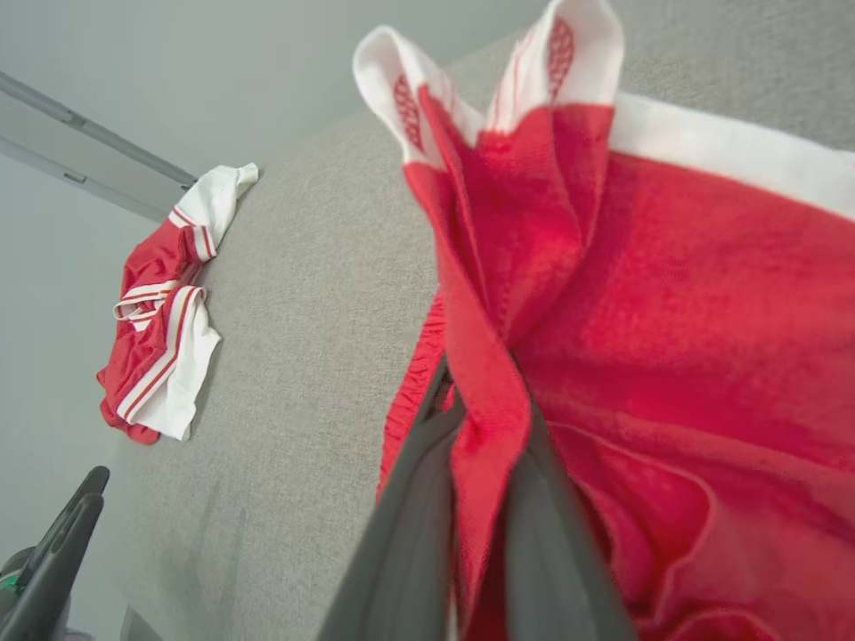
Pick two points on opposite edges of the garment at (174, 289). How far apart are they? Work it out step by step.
Physical span ≈ 31.8 cm
Edges: (137, 441), (203, 175)
Span in pixels = sqrt((203 - 137)^2 + (441 - 175)^2) = 274 px
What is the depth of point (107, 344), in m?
0.939
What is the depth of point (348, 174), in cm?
37.5
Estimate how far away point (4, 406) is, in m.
0.781
